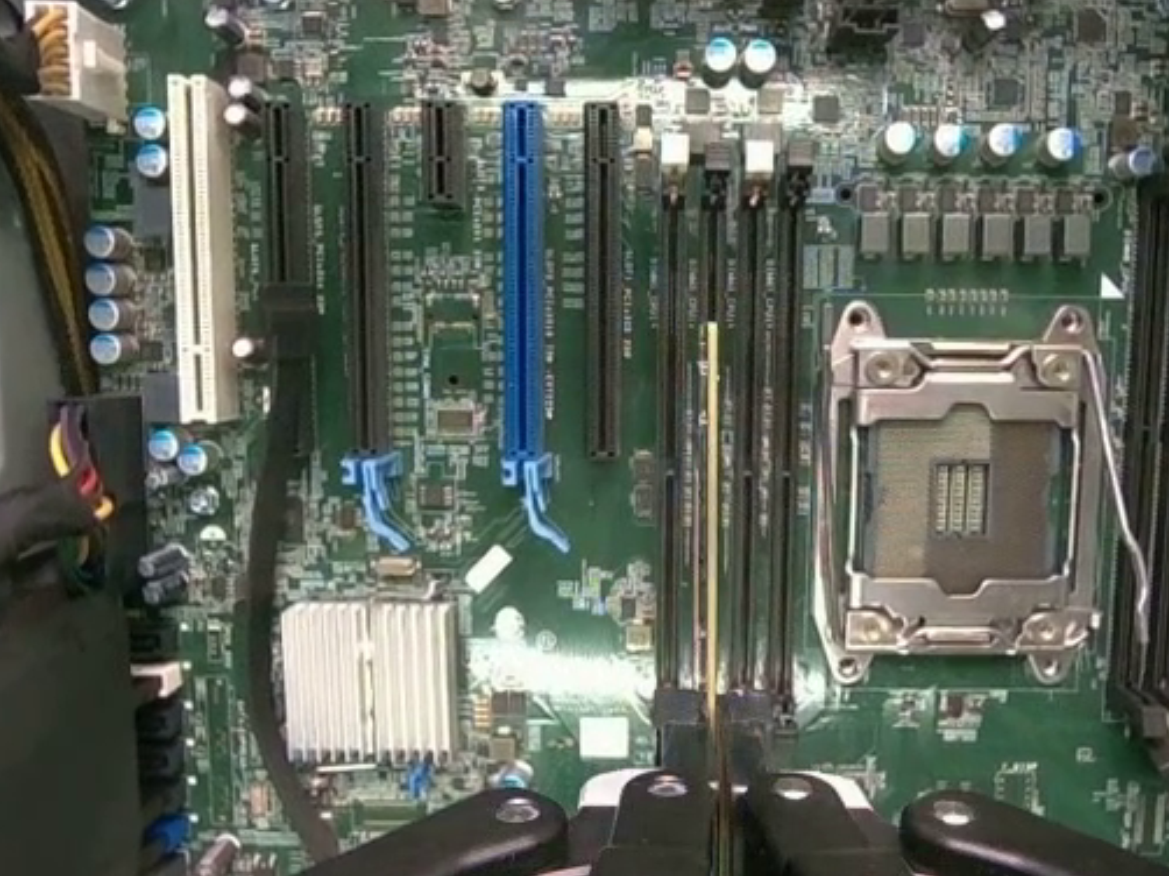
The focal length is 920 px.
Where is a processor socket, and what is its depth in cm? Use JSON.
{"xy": [958, 457], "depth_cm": 24.2}
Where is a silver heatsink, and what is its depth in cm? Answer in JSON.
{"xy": [366, 667], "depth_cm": 24.5}
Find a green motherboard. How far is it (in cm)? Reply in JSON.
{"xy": [962, 255], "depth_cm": 23.8}
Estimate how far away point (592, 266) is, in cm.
23.7
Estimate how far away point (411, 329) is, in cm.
24.2
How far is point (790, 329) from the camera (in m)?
0.240
